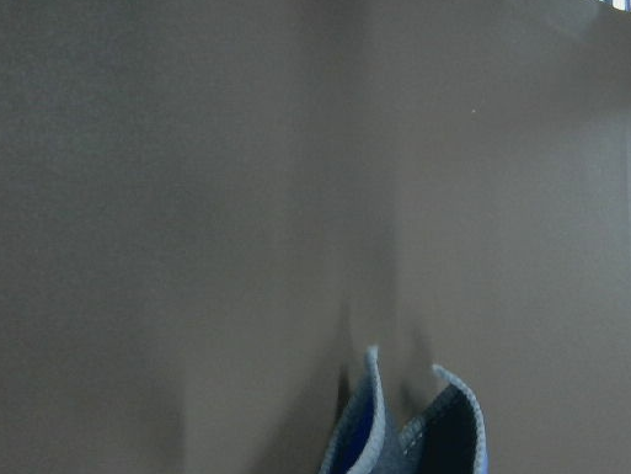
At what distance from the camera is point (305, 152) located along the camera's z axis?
0.693 feet

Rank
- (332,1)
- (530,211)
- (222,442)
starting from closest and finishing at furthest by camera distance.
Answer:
(222,442) < (332,1) < (530,211)

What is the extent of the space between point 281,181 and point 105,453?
102mm

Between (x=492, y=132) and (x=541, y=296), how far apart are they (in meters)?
0.083

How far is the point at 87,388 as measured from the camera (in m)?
0.165

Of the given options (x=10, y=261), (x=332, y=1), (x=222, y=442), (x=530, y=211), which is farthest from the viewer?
(x=530, y=211)

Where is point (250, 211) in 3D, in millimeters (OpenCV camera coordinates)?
(-22, -9, 197)

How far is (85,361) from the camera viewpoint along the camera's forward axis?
0.543 ft

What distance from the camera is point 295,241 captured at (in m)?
0.205

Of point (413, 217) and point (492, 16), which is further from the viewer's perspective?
point (492, 16)

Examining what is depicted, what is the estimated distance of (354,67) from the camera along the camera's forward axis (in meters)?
0.228

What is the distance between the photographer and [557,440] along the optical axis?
26.7 centimetres

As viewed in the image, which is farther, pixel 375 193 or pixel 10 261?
pixel 375 193

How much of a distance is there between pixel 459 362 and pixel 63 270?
158 millimetres

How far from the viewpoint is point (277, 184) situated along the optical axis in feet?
0.669

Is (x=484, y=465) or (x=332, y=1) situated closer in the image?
(x=484, y=465)

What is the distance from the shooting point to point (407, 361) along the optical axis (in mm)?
225

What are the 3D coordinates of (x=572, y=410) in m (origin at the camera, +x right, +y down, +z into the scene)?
(0.127, 0.086, 0.275)

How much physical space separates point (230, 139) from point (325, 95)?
45 mm

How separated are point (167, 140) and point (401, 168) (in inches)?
3.82

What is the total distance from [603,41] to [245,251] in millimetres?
263

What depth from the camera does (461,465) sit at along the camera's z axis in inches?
7.65

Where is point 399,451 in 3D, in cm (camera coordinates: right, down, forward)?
(2.8, 7.1, 18.9)
